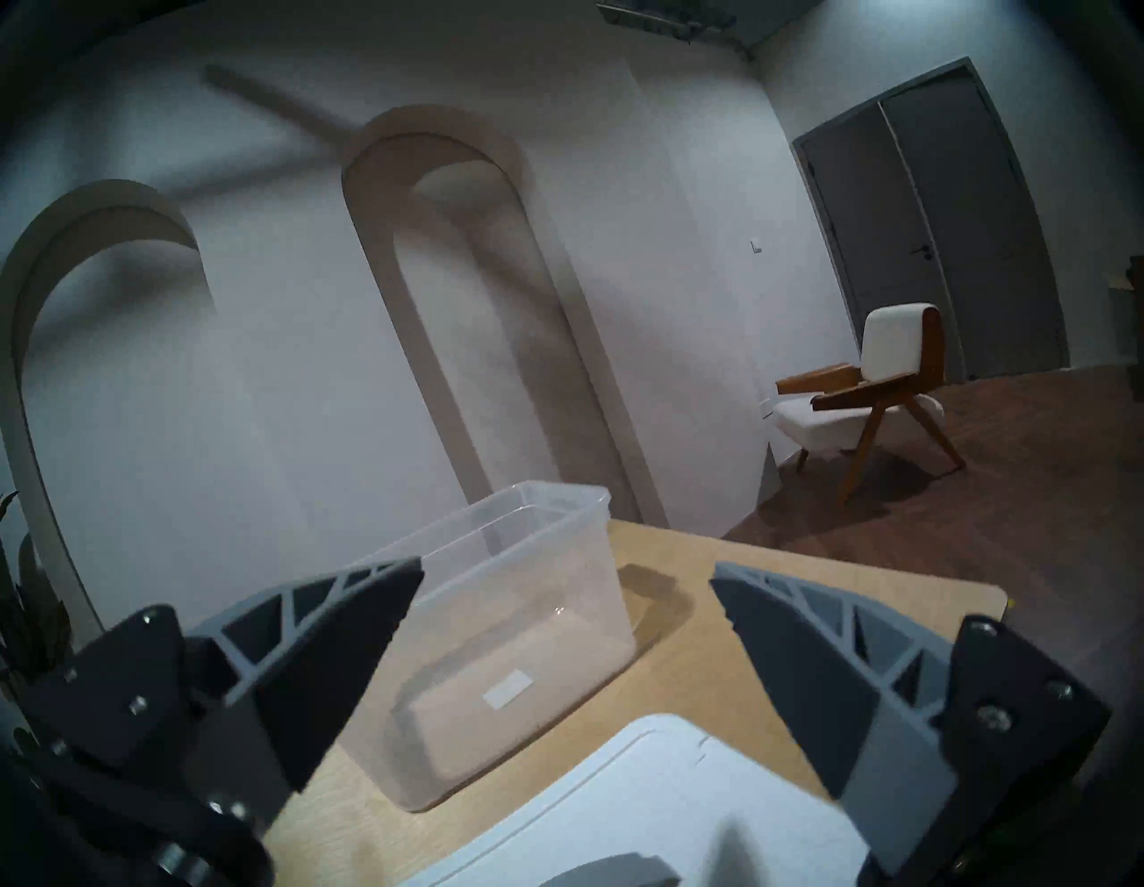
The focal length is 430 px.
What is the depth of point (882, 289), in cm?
315.5
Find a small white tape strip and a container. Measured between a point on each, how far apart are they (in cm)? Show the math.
Small white tape strip: pixel (518, 682), depth ≈ 32.3 cm
Container: pixel (514, 626), depth ≈ 31.8 cm
Gap across the image ≈ 4.8 cm
Depth gap = 32.3 - 31.8 = 0.5 cm
Total distance = sqrt(gap across the image^2 + depth gap^2) = sqrt(4.8^2 + 0.5^2) = 4.8 cm
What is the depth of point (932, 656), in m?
0.061
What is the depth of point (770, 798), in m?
0.211
